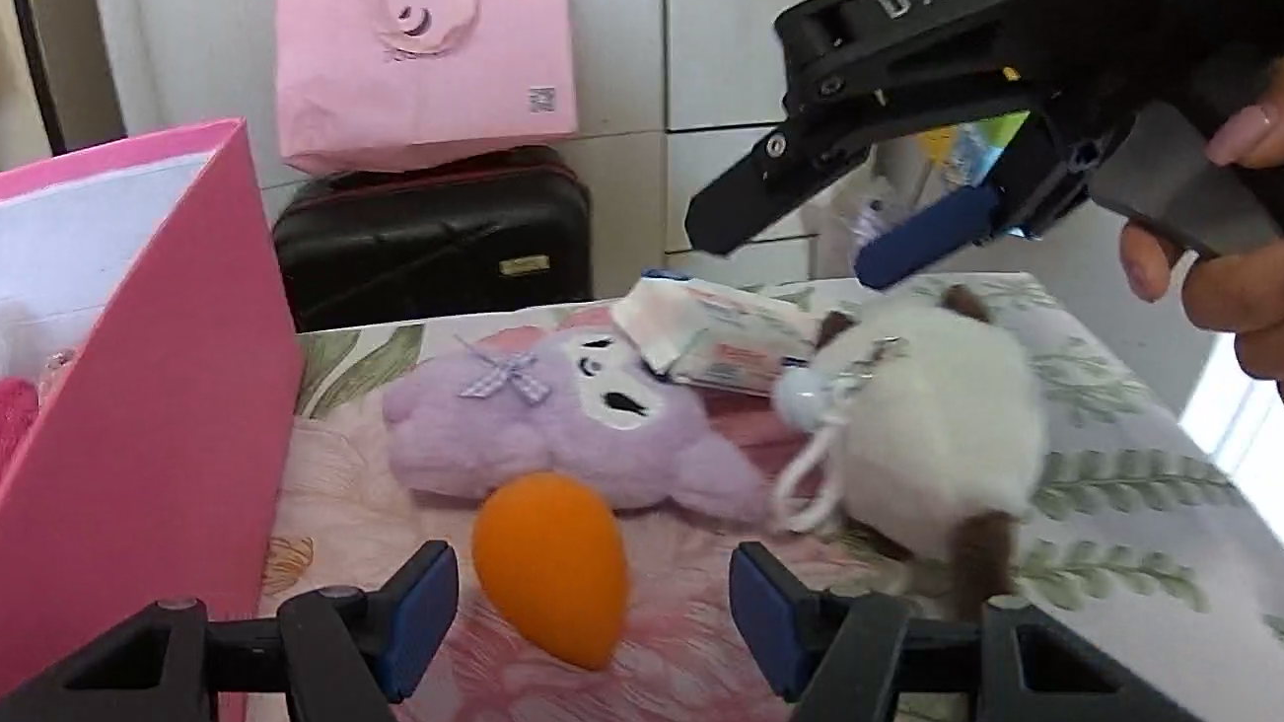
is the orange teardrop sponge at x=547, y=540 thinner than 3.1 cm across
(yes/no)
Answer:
No
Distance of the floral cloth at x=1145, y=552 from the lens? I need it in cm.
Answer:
About 19.8 cm
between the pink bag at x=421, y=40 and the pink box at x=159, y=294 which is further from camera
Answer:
The pink bag
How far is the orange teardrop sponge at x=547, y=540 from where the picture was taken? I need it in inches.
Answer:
About 7.1 in
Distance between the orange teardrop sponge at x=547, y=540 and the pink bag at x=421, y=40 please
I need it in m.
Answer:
About 0.669 m
